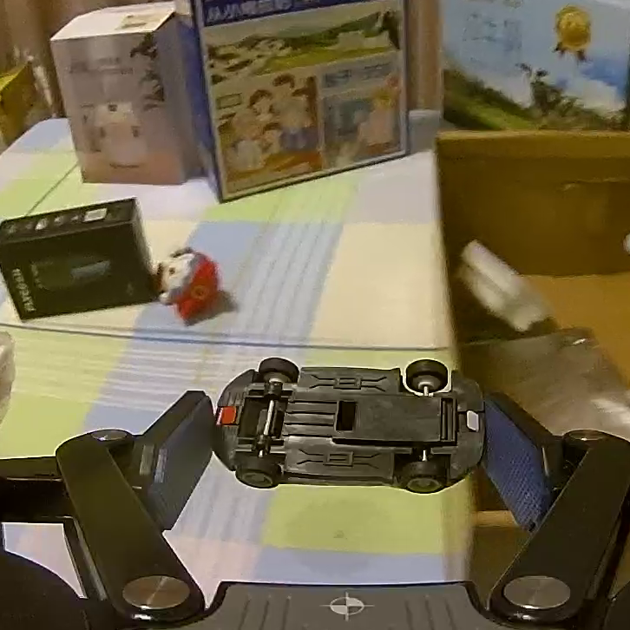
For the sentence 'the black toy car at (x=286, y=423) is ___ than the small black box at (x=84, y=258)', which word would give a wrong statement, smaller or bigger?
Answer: Bigger
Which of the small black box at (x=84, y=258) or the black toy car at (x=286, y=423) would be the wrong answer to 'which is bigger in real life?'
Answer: The black toy car
